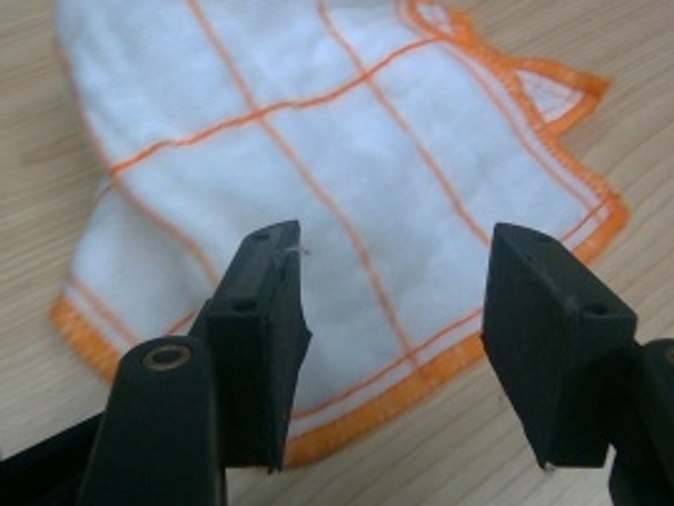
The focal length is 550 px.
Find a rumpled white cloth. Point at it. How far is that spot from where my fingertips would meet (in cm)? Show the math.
Where the fingertips would meet: at (392, 287), depth ≈ 11.4 cm
Rumpled white cloth: at (316, 136), depth ≈ 16.1 cm
Forward = object depth - fingertip depth = 16.1 - 11.4 = 4.7 cm
Right of the fingertips ≈ -1.8 cm
Down from the fingertips ≈ -4.1 cm
Total distance = sqrt(forward^2 + right^2 + down^2) = sqrt(4.7^2 + (-1.8)^2 + (-4.1)^2) = 6.5 cm
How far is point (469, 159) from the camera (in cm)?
17.8
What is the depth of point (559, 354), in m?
0.08
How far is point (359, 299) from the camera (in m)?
0.15
